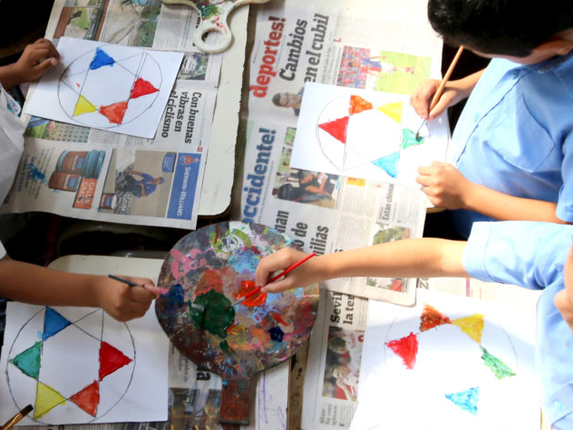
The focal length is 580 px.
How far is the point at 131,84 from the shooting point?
1138mm

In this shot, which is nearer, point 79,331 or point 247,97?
point 79,331

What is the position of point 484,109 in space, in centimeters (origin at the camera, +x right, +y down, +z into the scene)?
(35, -19, 102)

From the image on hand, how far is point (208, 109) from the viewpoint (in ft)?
3.65

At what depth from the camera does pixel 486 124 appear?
3.30ft

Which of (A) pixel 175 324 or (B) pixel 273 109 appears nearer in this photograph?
(A) pixel 175 324

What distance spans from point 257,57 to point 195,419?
71cm

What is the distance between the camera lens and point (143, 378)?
900 mm

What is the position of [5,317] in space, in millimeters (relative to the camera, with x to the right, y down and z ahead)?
(-478, 176, 994)

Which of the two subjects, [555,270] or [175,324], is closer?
[555,270]

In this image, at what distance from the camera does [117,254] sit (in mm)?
1073

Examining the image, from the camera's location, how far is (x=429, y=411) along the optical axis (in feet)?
2.89

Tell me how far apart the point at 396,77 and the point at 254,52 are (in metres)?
0.30

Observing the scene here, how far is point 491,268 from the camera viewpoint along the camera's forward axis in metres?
0.83

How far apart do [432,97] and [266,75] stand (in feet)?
1.09

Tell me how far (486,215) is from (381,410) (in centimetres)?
43

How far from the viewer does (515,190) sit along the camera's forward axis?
1.06 metres

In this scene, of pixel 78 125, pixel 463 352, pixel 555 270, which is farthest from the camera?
pixel 78 125

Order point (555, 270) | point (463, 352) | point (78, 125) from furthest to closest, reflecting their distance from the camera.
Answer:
point (78, 125), point (463, 352), point (555, 270)

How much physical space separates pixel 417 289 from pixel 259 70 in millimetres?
541

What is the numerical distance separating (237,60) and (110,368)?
2.06 ft

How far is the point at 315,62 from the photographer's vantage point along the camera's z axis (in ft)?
3.88

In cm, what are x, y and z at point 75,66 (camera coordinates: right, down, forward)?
(-42, -29, 116)
